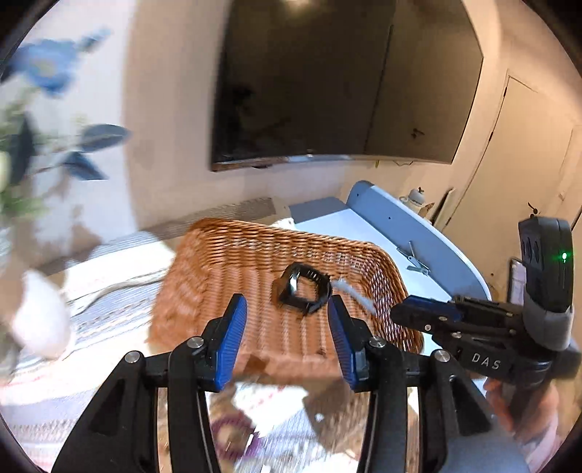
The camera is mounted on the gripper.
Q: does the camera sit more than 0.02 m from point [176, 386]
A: yes
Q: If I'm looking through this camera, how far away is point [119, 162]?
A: 0.210 m
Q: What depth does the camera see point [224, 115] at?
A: 0.169 m
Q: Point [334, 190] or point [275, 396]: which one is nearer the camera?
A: point [275, 396]
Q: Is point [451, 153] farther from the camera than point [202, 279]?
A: yes
